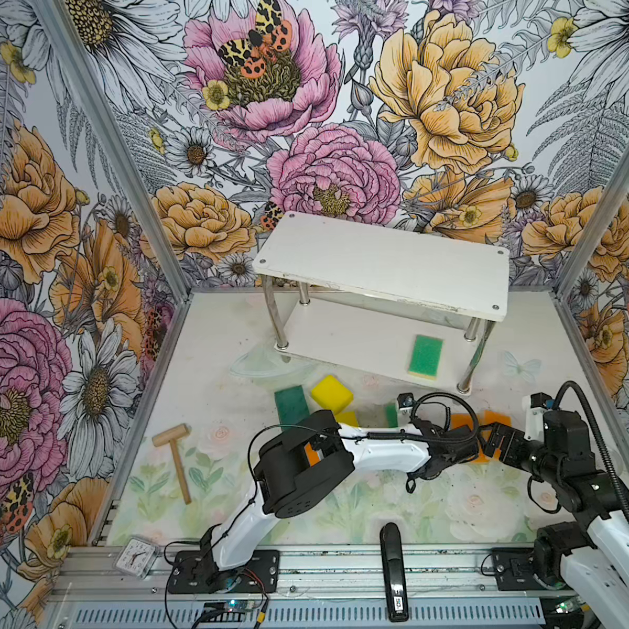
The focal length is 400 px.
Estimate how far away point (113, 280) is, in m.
0.935
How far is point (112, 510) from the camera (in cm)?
84.2
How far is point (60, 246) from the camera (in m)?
0.763
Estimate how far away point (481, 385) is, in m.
1.022
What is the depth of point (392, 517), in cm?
82.2
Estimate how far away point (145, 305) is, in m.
1.077
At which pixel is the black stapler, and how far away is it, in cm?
(390, 535), 76.4 cm
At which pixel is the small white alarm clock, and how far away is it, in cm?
(137, 556), 75.4 cm
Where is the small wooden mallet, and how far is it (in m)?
(161, 437), 0.914 m
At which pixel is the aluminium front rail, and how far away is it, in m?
(208, 589), 0.663 m
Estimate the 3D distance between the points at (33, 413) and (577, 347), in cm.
129.0
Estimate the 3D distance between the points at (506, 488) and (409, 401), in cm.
29.5
